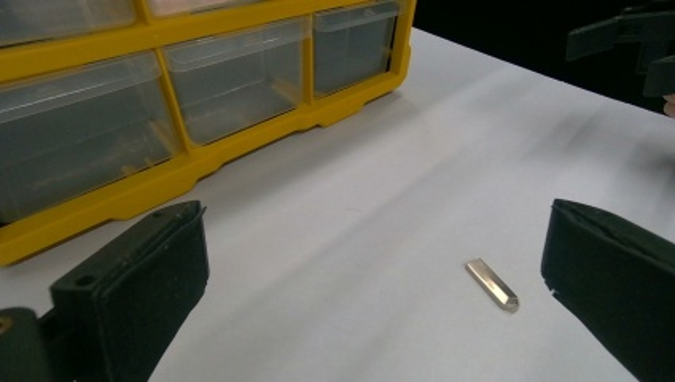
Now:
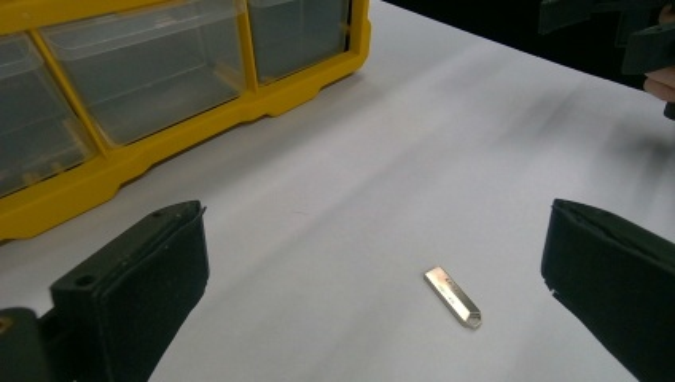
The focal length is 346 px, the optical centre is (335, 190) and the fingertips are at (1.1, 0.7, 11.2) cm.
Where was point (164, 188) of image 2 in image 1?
[232, 184]
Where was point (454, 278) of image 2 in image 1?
[493, 268]
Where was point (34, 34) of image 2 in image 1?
[158, 50]
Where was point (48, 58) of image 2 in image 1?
[164, 70]
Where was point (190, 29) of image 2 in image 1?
[265, 50]
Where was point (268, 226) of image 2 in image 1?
[324, 220]
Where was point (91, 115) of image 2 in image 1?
[182, 117]
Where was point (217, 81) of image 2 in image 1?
[276, 94]
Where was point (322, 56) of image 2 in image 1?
[365, 75]
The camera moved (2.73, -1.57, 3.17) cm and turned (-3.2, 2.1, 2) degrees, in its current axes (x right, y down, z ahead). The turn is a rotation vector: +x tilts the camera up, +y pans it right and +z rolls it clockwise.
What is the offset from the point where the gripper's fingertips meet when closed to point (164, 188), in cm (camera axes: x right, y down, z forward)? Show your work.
In image 1: (232, 184)
Lens distortion: small
Corrected for the turn = (232, 184) rotated by (3.2, -2.1, -2) degrees = (217, 168)
Disparity in x = 217 − 164 = 53 px
Pixels from centre = 217 − 335 = -118 px
Depth = (focal length × move right − pixels from centre × move ahead) / disparity = (346 × 2.73 − (-118) × 3.17) / 53 = (944.58 − (-374.06)) / 53 = 1318.64 / 53 = 24.9 cm
Right of the camera = (x − centre x) × depth / focal length = (164 − 335) × 24.9 / 346 = -12.3 cm
Down from the camera = (y − centre y) × depth / focal length = (188 − 190) × 24.9 / 346 = -0.1 cm
Offset = (right, down, depth) − fingertips = (-12.3, -0.1, 24.9) − (1.1, 0.7, 11.2) = (-13.4, -0.8, 13.7) cm
Between the fingers? no
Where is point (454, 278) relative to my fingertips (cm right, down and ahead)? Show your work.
In image 1: (493, 268)
Lens distortion: small
Corrected for the turn = (493, 268) rotated by (3.2, -2.1, -2) degrees = (479, 242)
Disparity in y = 242 − 278 = -36 px
Pixels from centre = 242 − 190 = 52 px
Depth = (focal length × move down − pixels from centre × move ahead) / disparity = (346 × (-1.57) − 52 × 3.17) / (-36) = (-543.22 − 164.84) / (-36) = -708.06 / (-36) = 19.7 cm
Right of the camera = (x − centre x) × depth / focal length = (454 − 335) × 19.7 / 346 = 6.8 cm
Down from the camera = (y − centre y) × depth / focal length = (278 − 190) × 19.7 / 346 = 5.0 cm
Offset = (right, down, depth) − fingertips = (6.8, 5.0, 19.7) − (1.1, 0.7, 11.2) = (5.7, 4.3, 8.5) cm
Between the fingers? no
